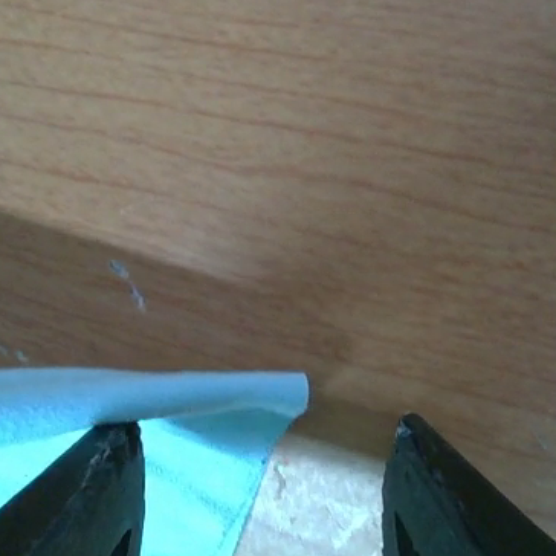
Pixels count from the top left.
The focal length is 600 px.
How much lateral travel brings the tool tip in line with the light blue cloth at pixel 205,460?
left: 1.0cm

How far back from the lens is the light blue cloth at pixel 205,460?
~10.6cm

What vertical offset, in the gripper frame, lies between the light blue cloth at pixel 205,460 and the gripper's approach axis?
down: 1.2cm

